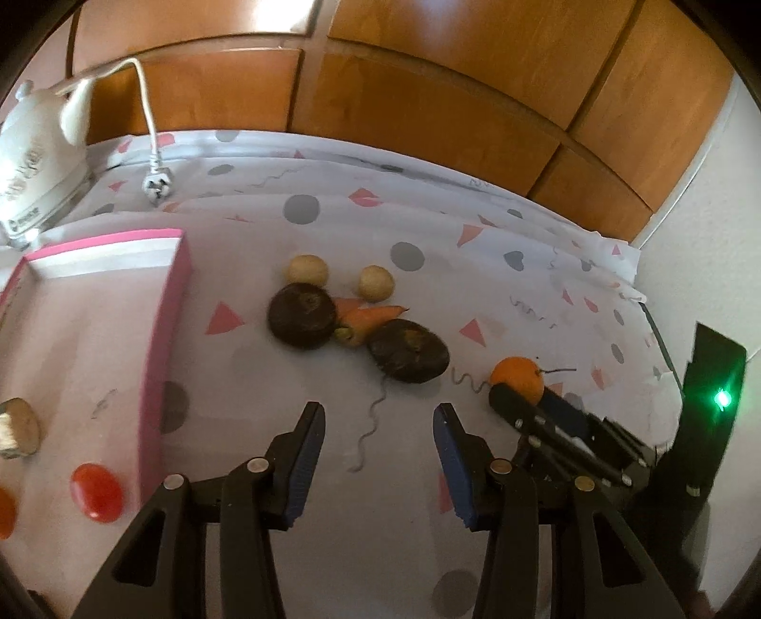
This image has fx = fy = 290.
From the camera's view, relative to the orange fruit at pixel (519, 373), the carrot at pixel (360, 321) is on the left.
Going from the orange fruit at pixel (519, 373) to the dark round fruit at pixel (302, 314) in camera left/right, up/down and forward/back terms: 5 inches to the left, 1 inch up and 1 inch back.
